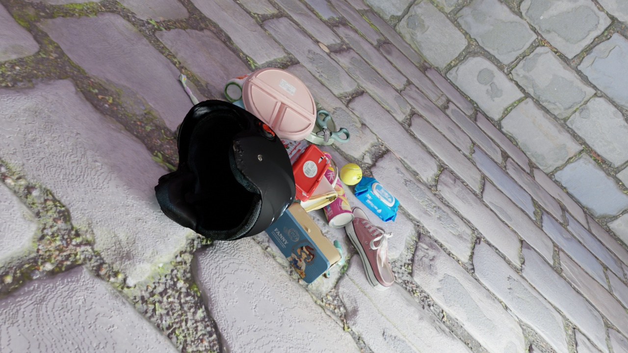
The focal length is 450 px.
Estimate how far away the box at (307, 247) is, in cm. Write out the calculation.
Opposite edges: (280, 216), (326, 271)
Real size ≈ 15.9 cm
Size in the image = sqrt((326 - 280)^2 + (271 - 216)^2) = 72 px
Depth = focal length * real size / size in the image = 450 * 15.9 / 72 = 99.4 cm
